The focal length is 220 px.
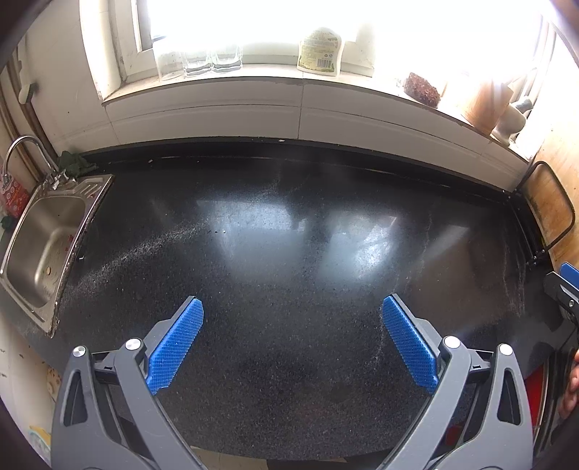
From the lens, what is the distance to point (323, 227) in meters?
0.354

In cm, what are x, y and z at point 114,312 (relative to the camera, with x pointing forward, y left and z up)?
(24.7, 26.8, -11.9)

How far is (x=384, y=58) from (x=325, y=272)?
0.403m

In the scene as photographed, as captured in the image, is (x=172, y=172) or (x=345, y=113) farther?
(x=172, y=172)

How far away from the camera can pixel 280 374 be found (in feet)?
0.769

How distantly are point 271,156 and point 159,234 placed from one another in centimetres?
26.4

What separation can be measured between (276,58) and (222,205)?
30.9 centimetres

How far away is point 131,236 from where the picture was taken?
0.320m

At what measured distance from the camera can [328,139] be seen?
408 mm

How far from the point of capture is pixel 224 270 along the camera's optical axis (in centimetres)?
30.4

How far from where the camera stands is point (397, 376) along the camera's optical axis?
0.232 m

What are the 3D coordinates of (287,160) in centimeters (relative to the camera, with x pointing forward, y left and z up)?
(43.6, 0.4, 15.2)

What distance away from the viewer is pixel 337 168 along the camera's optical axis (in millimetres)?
436

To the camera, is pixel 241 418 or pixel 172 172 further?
pixel 172 172

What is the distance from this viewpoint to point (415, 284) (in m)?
0.309

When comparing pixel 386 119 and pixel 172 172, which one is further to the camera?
pixel 172 172

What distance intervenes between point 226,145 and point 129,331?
1.244 feet

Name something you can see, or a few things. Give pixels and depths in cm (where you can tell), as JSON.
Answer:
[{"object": "black speckled countertop", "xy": [290, 260], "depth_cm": 32.0}, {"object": "steel sink", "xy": [43, 238]}]
